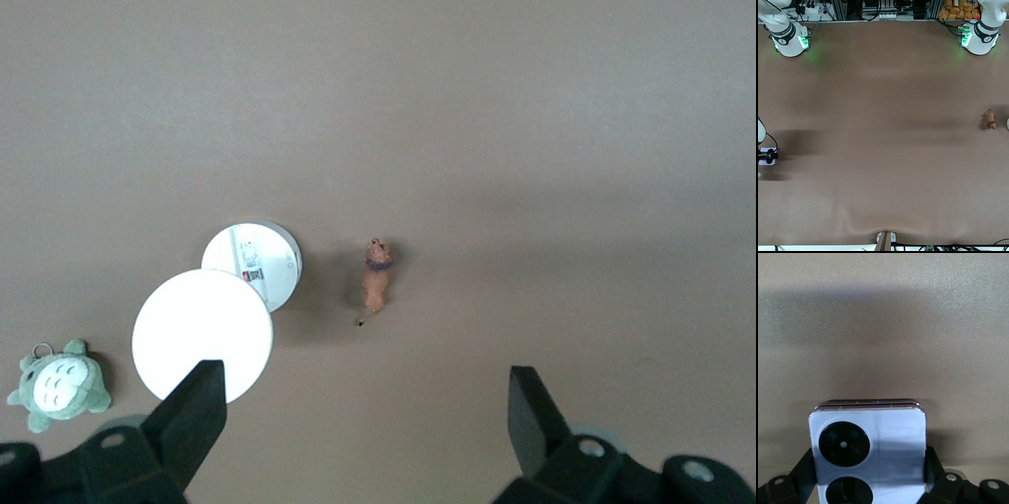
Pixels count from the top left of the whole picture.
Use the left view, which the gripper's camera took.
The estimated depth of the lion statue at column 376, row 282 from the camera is 57.5 cm.
